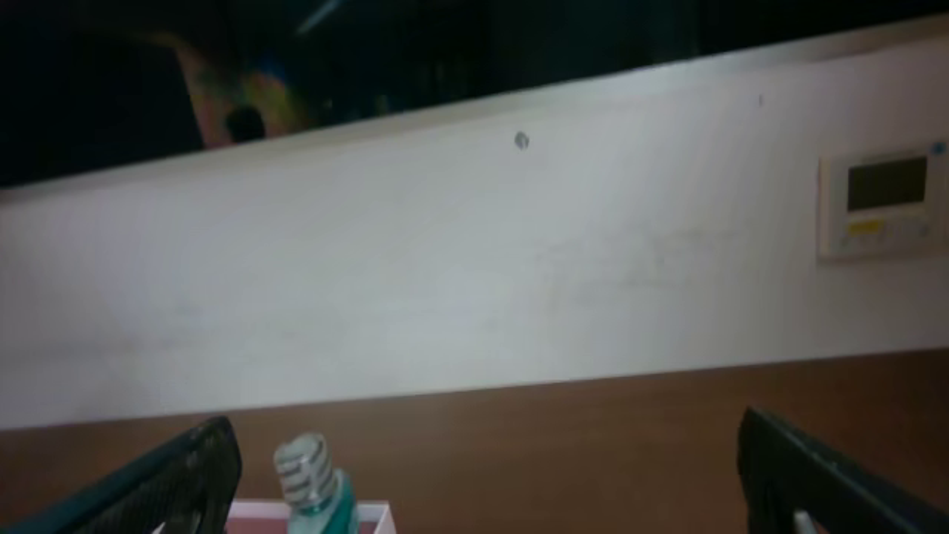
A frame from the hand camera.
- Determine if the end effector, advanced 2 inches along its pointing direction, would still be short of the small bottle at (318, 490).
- Yes.
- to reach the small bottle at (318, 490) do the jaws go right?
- No.
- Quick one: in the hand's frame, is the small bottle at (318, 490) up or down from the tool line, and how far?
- Down 6.9 inches.
